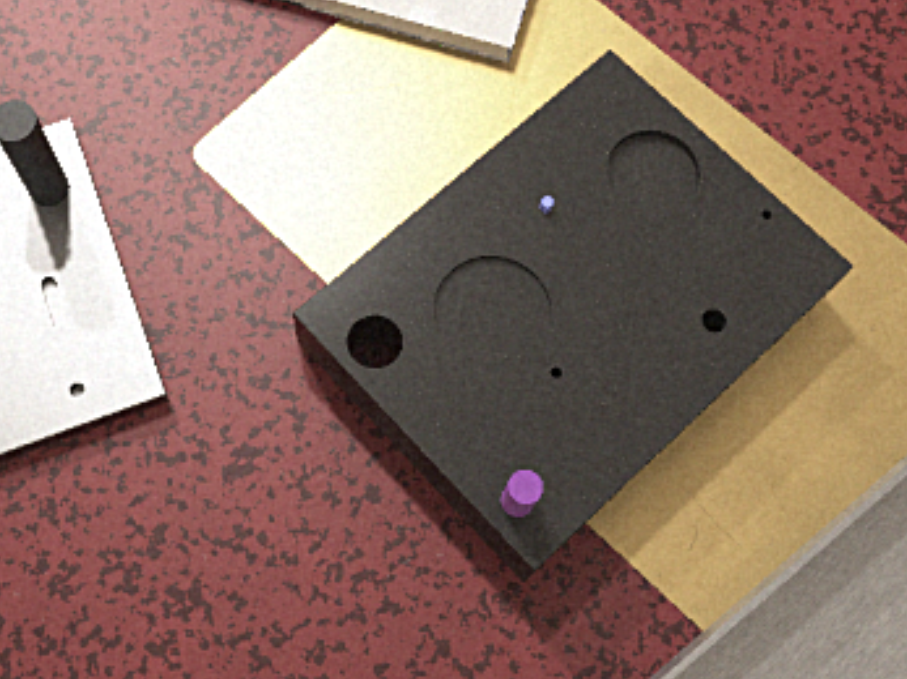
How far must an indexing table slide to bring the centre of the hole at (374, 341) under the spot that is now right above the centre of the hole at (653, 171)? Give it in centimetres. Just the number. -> 15.7
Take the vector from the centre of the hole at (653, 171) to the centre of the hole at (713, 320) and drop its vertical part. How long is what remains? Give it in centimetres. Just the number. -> 7.8
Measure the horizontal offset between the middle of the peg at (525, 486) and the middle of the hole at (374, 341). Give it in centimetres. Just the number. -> 9.4
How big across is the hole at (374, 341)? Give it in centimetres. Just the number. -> 2.5
